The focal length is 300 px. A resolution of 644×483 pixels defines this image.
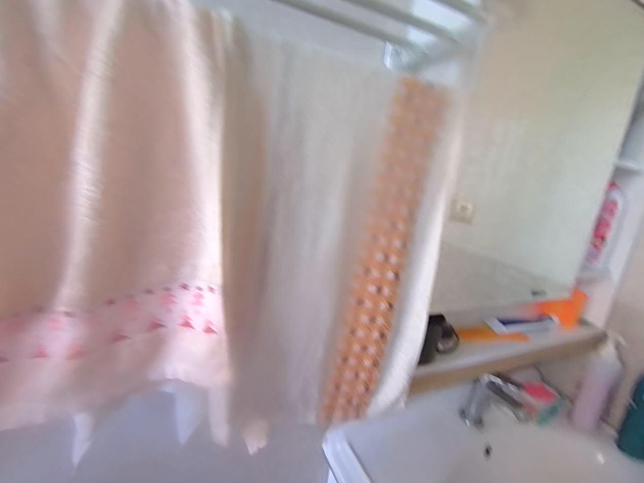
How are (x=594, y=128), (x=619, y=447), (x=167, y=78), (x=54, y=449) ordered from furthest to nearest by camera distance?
(x=594, y=128) → (x=619, y=447) → (x=54, y=449) → (x=167, y=78)

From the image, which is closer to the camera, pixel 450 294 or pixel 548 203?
pixel 548 203

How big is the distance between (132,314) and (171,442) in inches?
21.95

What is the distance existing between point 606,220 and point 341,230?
0.874 meters

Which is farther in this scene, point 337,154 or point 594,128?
point 594,128

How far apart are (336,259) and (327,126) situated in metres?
0.139

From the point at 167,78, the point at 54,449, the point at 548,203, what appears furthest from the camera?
the point at 548,203

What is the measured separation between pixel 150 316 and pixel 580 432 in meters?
1.074

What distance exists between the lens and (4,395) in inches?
9.55

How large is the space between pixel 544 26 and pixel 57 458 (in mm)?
1598

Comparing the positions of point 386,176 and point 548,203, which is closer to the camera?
point 386,176

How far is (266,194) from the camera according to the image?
0.289 m

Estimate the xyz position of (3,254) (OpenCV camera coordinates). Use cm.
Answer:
(-22.8, 0.9, 21.6)

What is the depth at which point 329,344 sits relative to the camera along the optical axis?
36.6 cm

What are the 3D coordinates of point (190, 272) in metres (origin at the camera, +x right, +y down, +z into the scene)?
(-0.123, 0.029, 0.284)

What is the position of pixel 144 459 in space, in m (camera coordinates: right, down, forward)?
(-0.367, 0.450, 0.624)

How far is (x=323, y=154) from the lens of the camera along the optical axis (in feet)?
1.009

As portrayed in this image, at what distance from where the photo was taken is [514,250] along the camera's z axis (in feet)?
3.602

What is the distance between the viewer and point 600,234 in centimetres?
81.0

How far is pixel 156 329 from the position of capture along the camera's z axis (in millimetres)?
287

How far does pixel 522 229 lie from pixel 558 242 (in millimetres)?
128

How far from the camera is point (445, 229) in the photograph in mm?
1330

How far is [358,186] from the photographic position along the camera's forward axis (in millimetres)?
329
